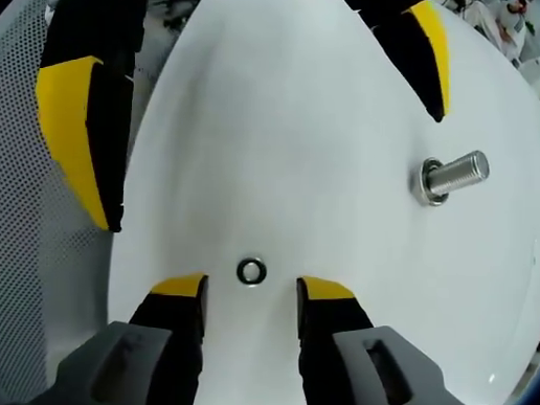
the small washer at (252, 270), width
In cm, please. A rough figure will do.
2
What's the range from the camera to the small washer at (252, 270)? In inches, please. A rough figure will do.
5
